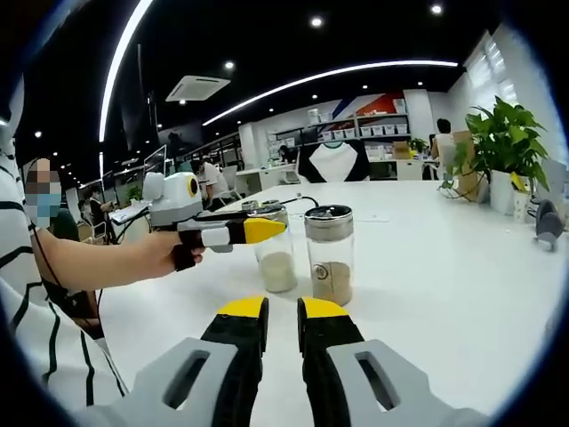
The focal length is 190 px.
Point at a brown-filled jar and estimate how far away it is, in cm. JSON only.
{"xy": [330, 255], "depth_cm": 18.9}
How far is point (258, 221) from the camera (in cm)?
20.8
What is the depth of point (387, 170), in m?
3.070
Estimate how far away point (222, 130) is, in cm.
545.5
